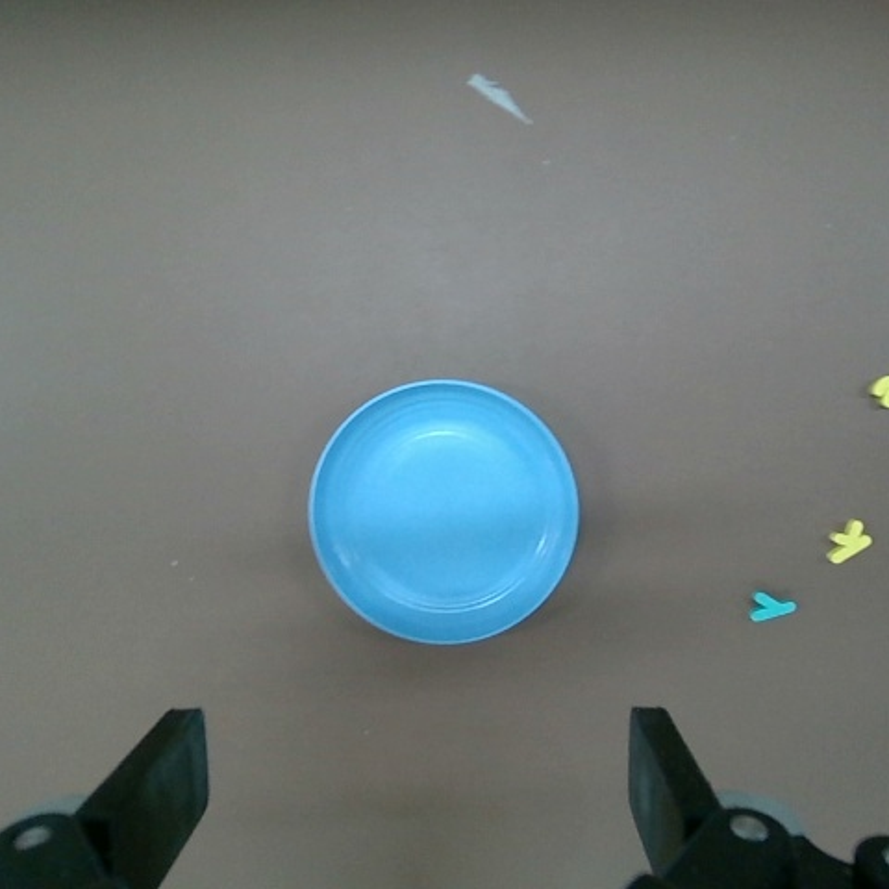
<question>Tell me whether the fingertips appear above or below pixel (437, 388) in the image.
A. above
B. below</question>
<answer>B</answer>
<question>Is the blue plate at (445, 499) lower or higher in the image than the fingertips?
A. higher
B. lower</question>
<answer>A</answer>
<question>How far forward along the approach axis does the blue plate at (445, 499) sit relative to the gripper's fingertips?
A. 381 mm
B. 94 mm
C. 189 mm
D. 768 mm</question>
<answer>A</answer>
